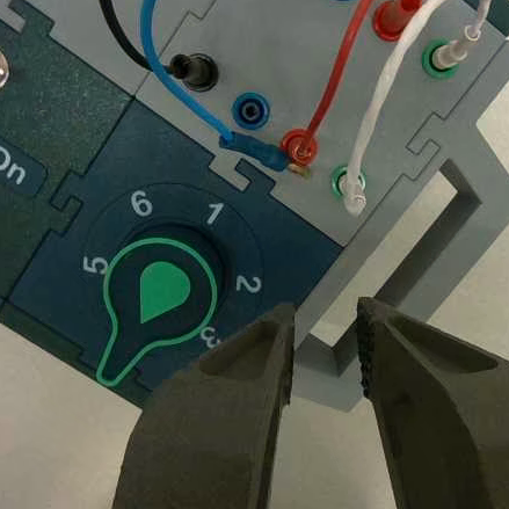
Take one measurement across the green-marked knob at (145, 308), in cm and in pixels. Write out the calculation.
True size ≈ 3.9 cm
Opposite edges: (114, 256), (168, 346)
Size in the image = √((168 - 114)² + (346 - 256)²) = 105 px
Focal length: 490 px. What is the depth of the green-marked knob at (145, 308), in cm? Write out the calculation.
Depth = focal length × true size / size in the image = 490 × 3.9 / 105 = 18.2 cm
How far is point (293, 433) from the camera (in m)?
0.326
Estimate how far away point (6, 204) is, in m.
0.192
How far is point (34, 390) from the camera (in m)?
0.309
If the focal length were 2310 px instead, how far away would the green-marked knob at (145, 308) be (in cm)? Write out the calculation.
Depth = focal length × true size / size in the image = 2310 × 3.9 / 105 = 85.8 cm
